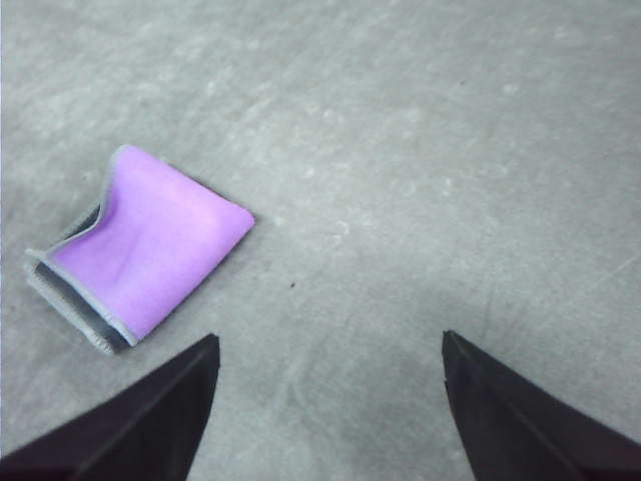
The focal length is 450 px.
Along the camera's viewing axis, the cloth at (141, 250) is 12.7 inches out.
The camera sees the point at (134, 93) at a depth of 17.6 inches.
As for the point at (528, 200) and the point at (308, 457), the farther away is the point at (528, 200).
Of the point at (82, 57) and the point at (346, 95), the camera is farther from the point at (82, 57).
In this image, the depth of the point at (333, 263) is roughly 12.8 inches.
